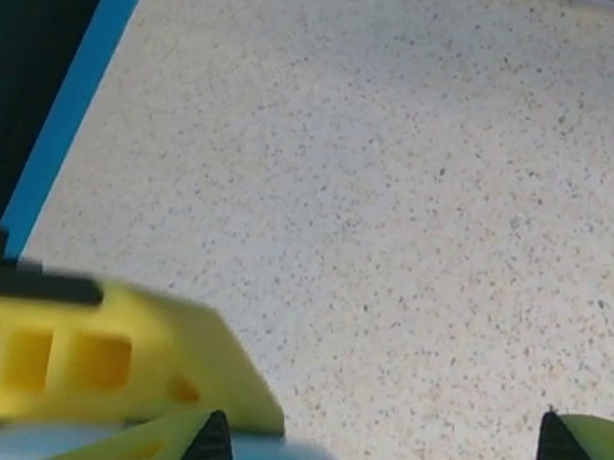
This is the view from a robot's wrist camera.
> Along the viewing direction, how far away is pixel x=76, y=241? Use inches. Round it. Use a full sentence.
Pixel x=76, y=241 is at a depth of 26 in.
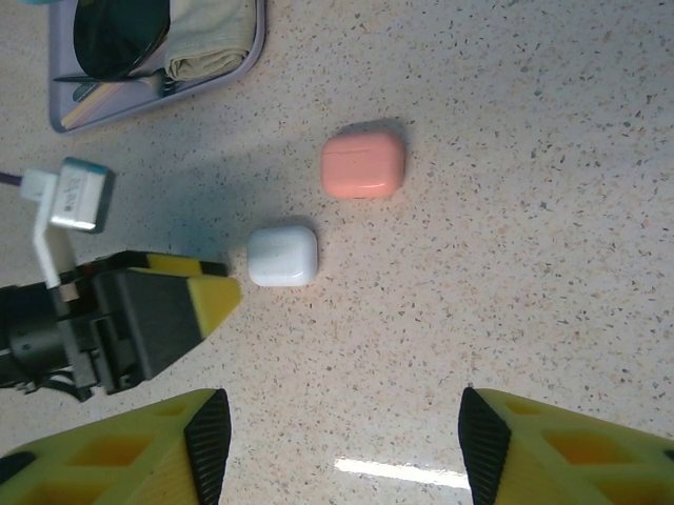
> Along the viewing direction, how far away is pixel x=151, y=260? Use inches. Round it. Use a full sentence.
Pixel x=151, y=260 is at a depth of 10 in.
